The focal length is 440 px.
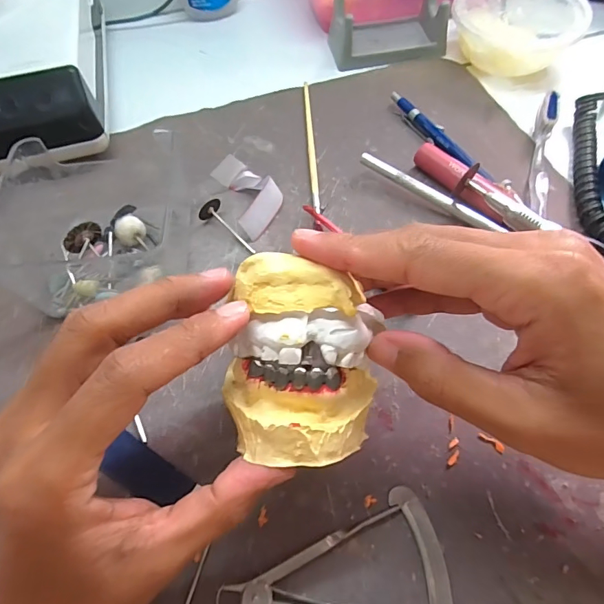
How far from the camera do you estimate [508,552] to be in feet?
0.652

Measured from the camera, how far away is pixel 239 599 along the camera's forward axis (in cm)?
18.9

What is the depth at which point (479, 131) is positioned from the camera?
13.45 inches

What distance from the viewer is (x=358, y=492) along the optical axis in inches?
8.37

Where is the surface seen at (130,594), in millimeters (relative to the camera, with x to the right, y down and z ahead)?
(-58, 99, 151)

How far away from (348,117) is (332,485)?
271mm

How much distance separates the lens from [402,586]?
0.635ft

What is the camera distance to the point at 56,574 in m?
0.140

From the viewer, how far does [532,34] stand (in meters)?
0.345

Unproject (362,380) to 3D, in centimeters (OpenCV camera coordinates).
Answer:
(2.5, 3.2, 18.1)

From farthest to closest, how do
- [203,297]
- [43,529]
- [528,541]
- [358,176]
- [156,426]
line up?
1. [358,176]
2. [156,426]
3. [528,541]
4. [203,297]
5. [43,529]

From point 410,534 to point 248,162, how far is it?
0.262 metres

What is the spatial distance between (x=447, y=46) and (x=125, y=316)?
38.3 centimetres

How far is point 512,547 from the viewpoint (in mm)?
199

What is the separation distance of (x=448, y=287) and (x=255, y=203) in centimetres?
17.3

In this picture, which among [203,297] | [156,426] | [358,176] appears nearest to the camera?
[203,297]

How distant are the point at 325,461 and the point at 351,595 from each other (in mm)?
79

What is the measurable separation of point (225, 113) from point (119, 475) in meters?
0.279

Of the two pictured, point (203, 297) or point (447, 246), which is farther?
point (203, 297)

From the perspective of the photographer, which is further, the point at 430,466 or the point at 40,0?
the point at 40,0

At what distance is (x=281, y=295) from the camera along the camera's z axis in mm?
158

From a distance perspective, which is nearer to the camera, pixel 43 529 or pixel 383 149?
pixel 43 529

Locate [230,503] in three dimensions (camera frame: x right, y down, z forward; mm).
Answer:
(-25, 70, 155)
